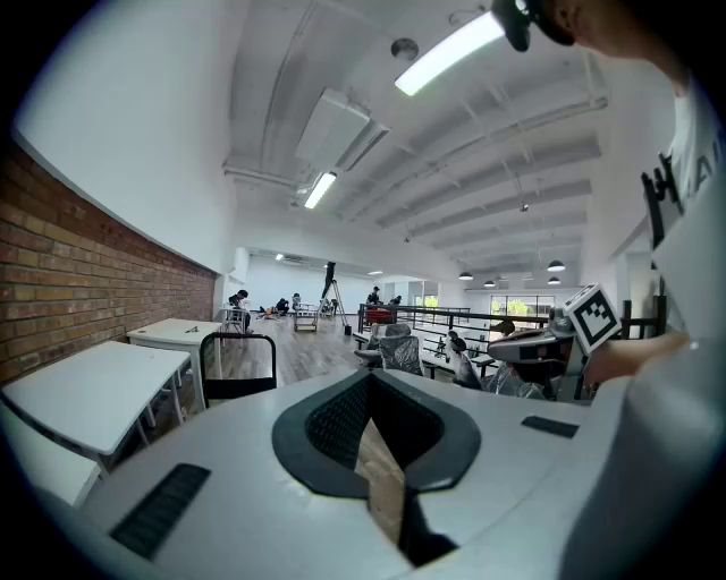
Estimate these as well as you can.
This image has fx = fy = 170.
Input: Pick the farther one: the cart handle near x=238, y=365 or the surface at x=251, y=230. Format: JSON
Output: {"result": "surface at x=251, y=230"}
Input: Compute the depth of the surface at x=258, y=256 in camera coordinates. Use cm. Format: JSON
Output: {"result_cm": 542.1}
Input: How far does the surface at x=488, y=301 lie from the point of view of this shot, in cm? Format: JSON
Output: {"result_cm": 593.1}
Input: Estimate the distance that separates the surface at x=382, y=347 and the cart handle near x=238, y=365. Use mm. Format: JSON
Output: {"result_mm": 2135}
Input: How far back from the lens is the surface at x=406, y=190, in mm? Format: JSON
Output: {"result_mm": 3444}
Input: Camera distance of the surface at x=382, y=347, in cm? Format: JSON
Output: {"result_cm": 201.5}
